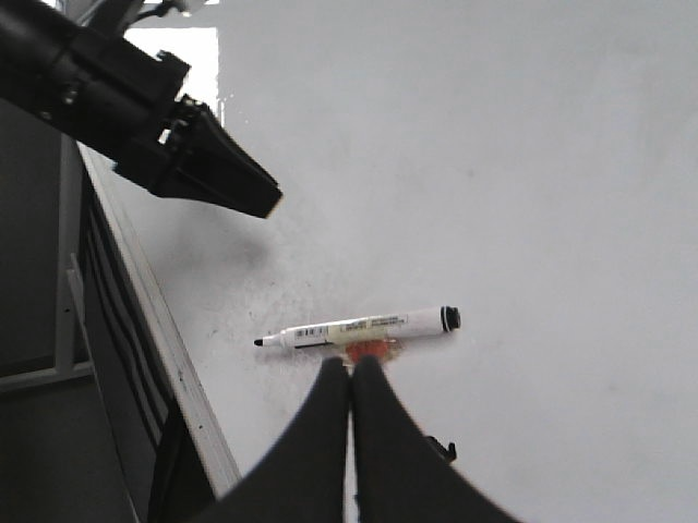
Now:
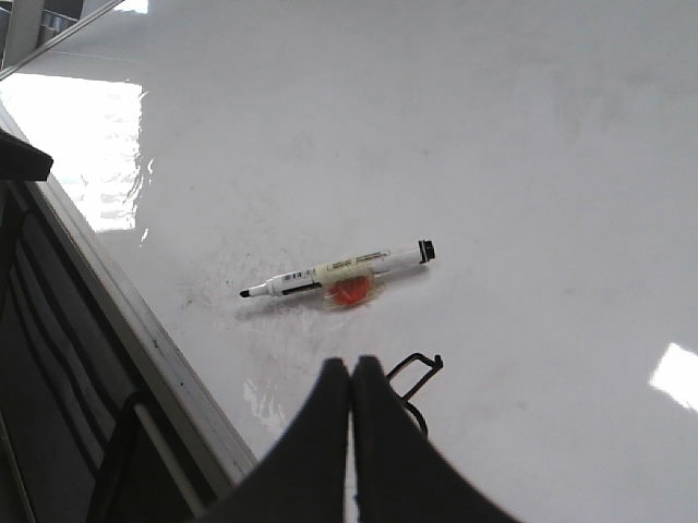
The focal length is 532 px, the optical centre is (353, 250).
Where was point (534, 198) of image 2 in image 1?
[591, 257]
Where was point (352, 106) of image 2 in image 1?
[395, 100]
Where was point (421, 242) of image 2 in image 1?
[444, 309]
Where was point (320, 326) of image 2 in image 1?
hidden
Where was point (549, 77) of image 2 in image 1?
[637, 77]
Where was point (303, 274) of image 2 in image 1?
[316, 331]
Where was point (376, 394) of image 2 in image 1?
on the gripper
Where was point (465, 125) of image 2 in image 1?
[521, 140]
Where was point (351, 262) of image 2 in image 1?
[366, 324]
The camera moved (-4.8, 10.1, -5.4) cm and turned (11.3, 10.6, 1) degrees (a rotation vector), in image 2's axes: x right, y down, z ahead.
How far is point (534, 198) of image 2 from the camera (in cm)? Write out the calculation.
Same point in image 1: (591, 257)
Lens distortion: small
Corrected for the turn = (591, 257) rotated by (-11.3, -10.6, -1) degrees = (485, 357)
Parallax in y = 357 - 198 = 159 px
Pixels from centre = 357 - 250 = 107 px
Depth = (focal length × move down - pixels from centre × move ahead) / parallax = (532 × 10.1 - 107 × (-5.4)) / 159 = (5373.2 - (-577.8)) / 159 = 5951 / 159 = 37.4 cm
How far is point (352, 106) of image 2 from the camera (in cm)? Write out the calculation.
Same point in image 1: (395, 100)
Lens distortion: small
Corrected for the turn = (395, 100) rotated by (-11.3, -10.6, -1) degrees = (295, 209)
Parallax in y = 209 - 106 = 103 px
Pixels from centre = 209 - 250 = -41 px
Depth = (focal length × move down - pixels from centre × move ahead) / parallax = (532 × 10.1 - (-41) × (-5.4)) / 103 = (5373.2 - 221.4) / 103 = 5151.8 / 103 = 50.0 cm
